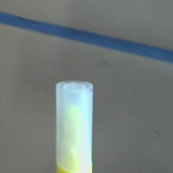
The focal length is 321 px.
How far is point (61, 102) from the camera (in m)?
0.135
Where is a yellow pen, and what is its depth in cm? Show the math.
Position in the image: (73, 162)
Opposite edges: (56, 149), (92, 149)
Span in pixels = 92 - 56 = 36 px
True span ≈ 1.5 cm
Depth = focal length * true span / span in pixels = 321 * 1.5 / 36 = 13.4 cm
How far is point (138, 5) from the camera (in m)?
0.270
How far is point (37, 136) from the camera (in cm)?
26.3
